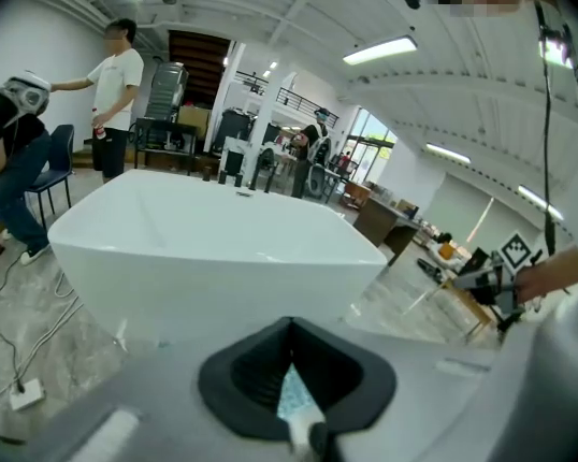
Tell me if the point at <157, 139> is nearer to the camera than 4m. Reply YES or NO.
YES
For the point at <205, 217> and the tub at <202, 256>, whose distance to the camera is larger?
the point at <205, 217>
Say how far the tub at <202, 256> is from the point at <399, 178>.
7.42m
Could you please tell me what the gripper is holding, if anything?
Nothing clearly visible
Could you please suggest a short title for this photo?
White bathtub in a busy workshop
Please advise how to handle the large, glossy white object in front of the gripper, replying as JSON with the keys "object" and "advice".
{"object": "white bathtub", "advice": "Touch the glossy surface gently, avoid scratching it, and do not try to lift it with the gripper."}
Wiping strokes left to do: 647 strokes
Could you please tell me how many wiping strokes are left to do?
There are 647 strokes left to do.
